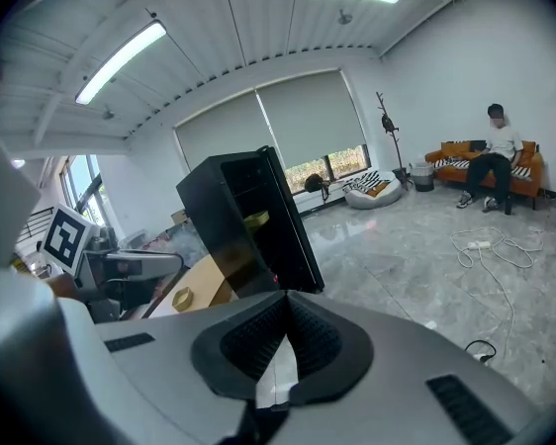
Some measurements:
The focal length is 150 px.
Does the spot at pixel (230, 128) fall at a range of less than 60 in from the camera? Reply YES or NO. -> NO.
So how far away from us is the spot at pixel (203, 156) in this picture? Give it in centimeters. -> The z-distance from the camera to the spot at pixel (203, 156) is 252 cm.
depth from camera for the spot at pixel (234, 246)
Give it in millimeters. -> Measured from the camera, the spot at pixel (234, 246) is 656 mm away.
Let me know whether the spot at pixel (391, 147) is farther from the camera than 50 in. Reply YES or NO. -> YES.
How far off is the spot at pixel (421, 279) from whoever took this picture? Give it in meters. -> The spot at pixel (421, 279) appears at a camera distance of 0.70 m.
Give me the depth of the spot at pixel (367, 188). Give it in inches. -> Seen from the camera, the spot at pixel (367, 188) lies at a depth of 79 in.
